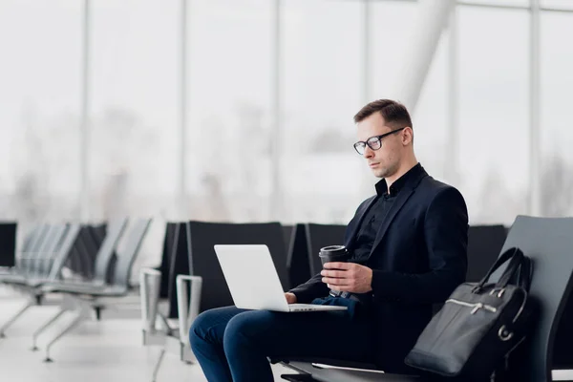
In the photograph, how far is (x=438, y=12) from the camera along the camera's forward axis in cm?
888

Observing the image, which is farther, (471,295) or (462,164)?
(462,164)

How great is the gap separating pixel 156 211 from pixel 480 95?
437 centimetres

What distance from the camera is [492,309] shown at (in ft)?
7.39

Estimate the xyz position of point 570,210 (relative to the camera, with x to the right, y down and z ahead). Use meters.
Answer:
(3.85, 0.27, 12.16)

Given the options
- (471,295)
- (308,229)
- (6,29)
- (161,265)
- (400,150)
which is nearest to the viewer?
(471,295)

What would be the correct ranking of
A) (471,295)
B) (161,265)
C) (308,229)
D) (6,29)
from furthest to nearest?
(6,29) > (161,265) > (308,229) > (471,295)

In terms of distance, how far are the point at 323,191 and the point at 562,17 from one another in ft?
13.1

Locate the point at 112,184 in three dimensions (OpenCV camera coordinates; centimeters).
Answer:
(-203, -7, 1048)

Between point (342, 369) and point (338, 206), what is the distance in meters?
8.35

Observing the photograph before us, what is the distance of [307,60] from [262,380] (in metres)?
8.62

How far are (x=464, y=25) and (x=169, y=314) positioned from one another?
310 inches

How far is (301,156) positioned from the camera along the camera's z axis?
11.0m

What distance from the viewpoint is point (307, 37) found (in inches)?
435

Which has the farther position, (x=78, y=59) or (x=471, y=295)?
(x=78, y=59)

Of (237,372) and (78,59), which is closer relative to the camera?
(237,372)

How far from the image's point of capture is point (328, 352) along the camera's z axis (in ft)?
8.86

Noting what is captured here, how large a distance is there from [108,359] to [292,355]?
3.39 metres

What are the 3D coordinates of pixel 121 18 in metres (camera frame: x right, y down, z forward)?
(-1.92, -2.01, 10.48)

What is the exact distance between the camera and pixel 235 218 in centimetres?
1088

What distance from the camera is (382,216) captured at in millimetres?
2865

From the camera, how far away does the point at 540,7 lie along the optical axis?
1170cm

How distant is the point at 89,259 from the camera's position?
8.40 meters
